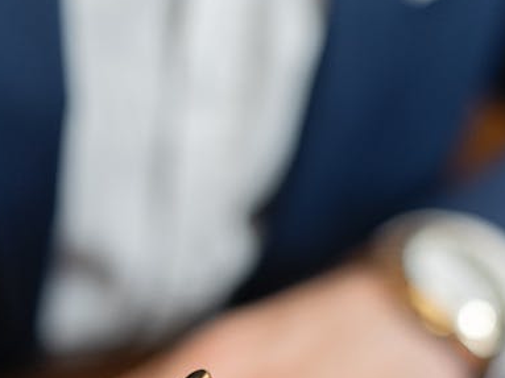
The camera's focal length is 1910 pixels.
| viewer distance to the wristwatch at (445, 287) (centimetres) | 68 |
